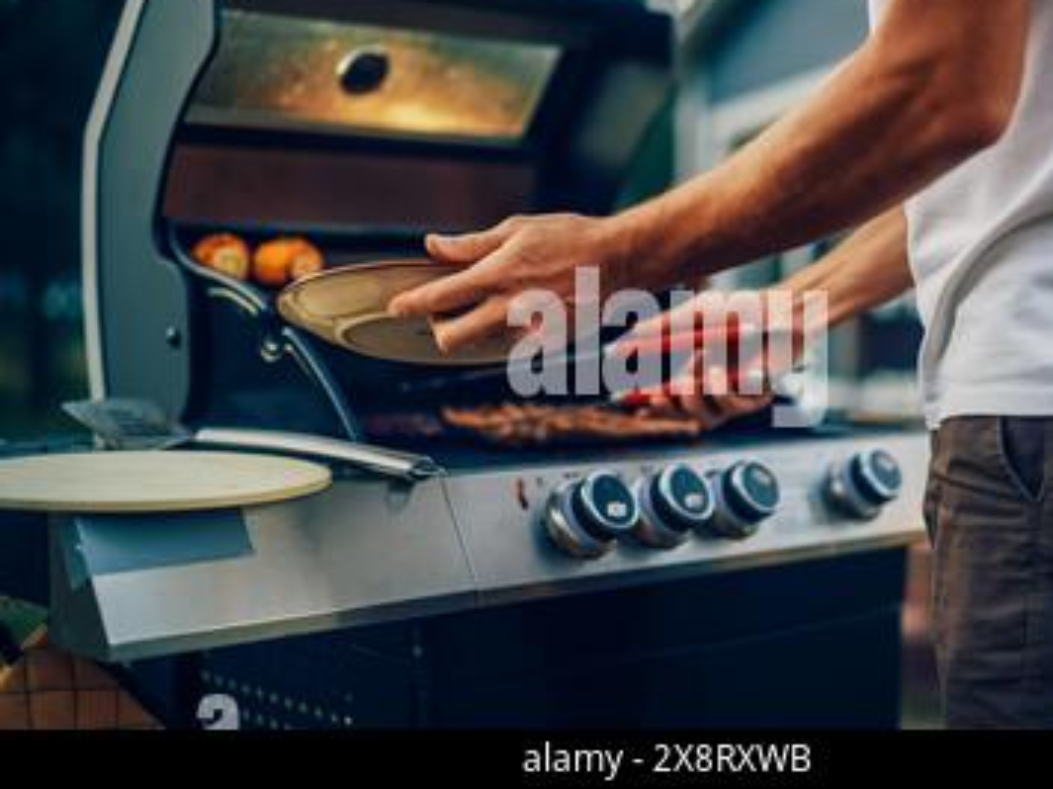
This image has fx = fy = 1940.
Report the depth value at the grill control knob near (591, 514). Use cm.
162.1 centimetres.
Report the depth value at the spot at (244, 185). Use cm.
201.8 centimetres.
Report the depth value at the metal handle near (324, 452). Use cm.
160.0 centimetres.
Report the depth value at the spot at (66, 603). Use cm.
141.0 centimetres.
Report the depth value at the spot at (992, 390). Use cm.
135.5 centimetres.
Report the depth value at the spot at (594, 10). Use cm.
208.3 centimetres.
